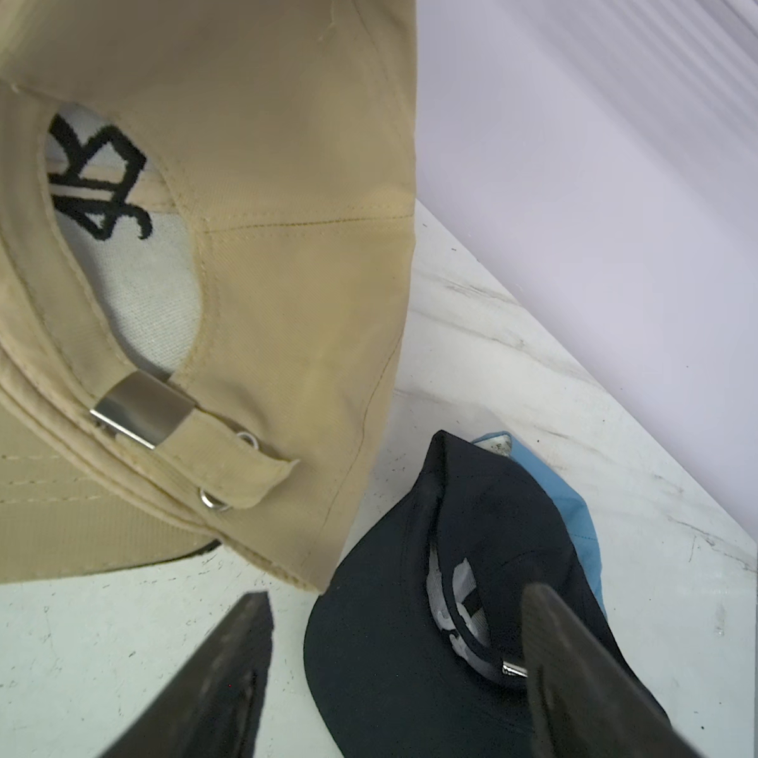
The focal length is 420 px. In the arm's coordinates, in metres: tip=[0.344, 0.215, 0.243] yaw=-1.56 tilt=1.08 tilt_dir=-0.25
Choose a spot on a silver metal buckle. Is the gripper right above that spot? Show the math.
Silver metal buckle: pixel (143, 409)
Spot straight below the gripper: (236, 636)
Error right in the image ≈ -0.064 m
Error up in the image ≈ 0.047 m
Image right, in the arm's axes = (cos(yaw), sin(yaw)) = (cos(-1.56), sin(-1.56)) = (0.011, -1.000)
Image up, in the arm's axes = (-sin(yaw), cos(yaw)) = (1.000, 0.011)
Move = error right × image right + error up × image up = -0.064 × (0.011, -1.000) + 0.047 × (1.000, 0.011) = (0.046, 0.065) m
New position = tip + move = (0.344, 0.215) + (0.046, 0.065) = (0.390, 0.280) m
Distance to move = √(0.046² + 0.065²) = 0.080 m
Lined up (within 0.02 m)? 0.080 ≥ 0.02, so no
